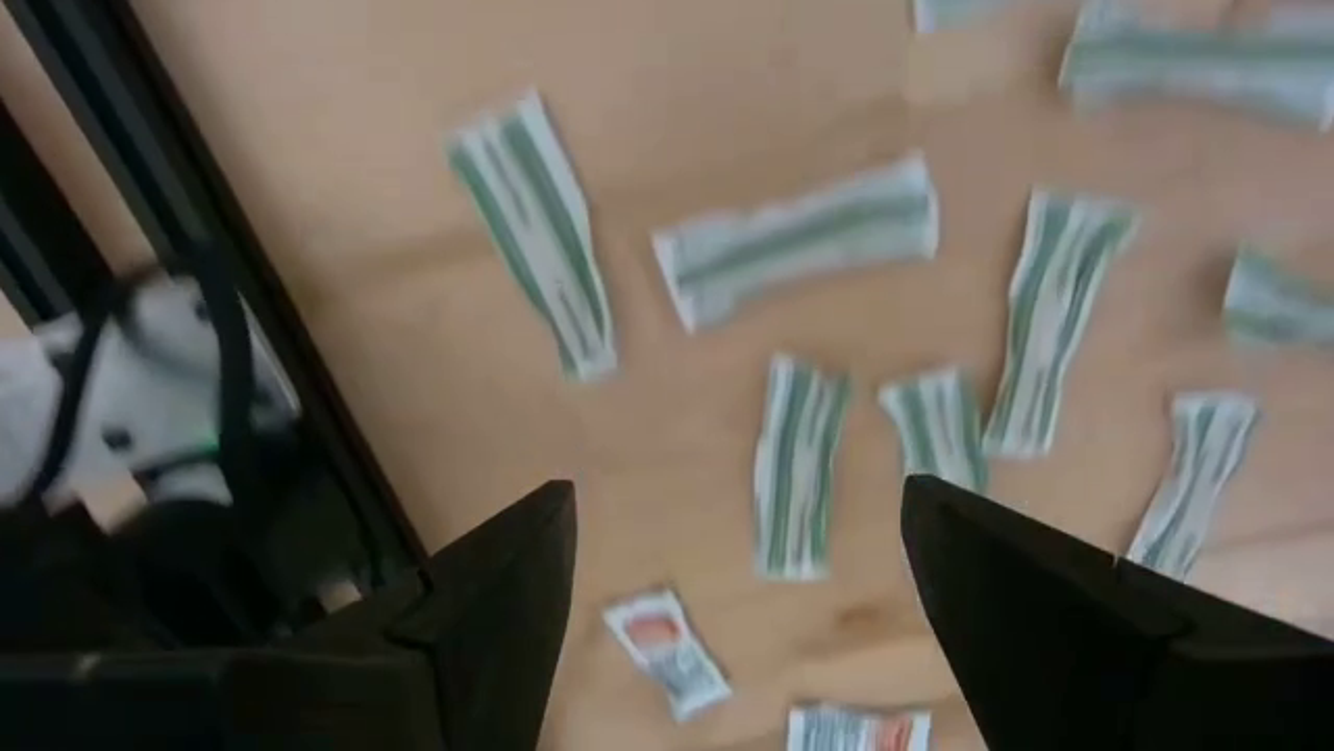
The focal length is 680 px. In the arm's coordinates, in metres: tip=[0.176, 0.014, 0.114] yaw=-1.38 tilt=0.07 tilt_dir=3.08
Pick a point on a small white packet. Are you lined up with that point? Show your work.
Small white packet: pixel (647, 618)
Spot straight below the gripper: (711, 290)
Offset right in the image: about -0.023 m
Offset up in the image: about -0.136 m
Image right, in the arm's axes = (cos(yaw), sin(yaw)) = (cos(-1.38), sin(-1.38)) = (0.190, -0.982)
Image up, in the arm's axes = (-sin(yaw), cos(yaw)) = (0.982, 0.190)
Move = offset right * image right + offset up * image up = -0.023 * (0.190, -0.982) + (-0.136) * (0.982, 0.190) = (-0.138, -0.003) m
New position = tip + move = (0.176, 0.014) + (-0.138, -0.003) = (0.038, 0.011) m
Distance to move = sqrt((-0.138)^2 + (-0.003)^2) = 0.138 m
Lined up (within 0.02 m)? 0.138 >= 0.02, so no
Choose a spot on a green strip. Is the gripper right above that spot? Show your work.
Green strip: pixel (515, 134)
Spot straight below the gripper: (711, 290)
Offset right in the image: about -0.060 m
Offset up in the image: about 0.049 m
Image right, in the arm's axes = (cos(yaw), sin(yaw)) = (cos(-1.38), sin(-1.38)) = (0.190, -0.982)
Image up, in the arm's axes = (-sin(yaw), cos(yaw)) = (0.982, 0.190)
Move = offset right * image right + offset up * image up = -0.060 * (0.190, -0.982) + 0.049 * (0.982, 0.190) = (0.037, 0.068) m
New position = tip + move = (0.176, 0.014) + (0.037, 0.068) = (0.213, 0.082) m
Distance to move = sqrt(0.037^2 + 0.068^2) = 0.077 m
Lined up (within 0.02 m)? 0.077 >= 0.02, so no
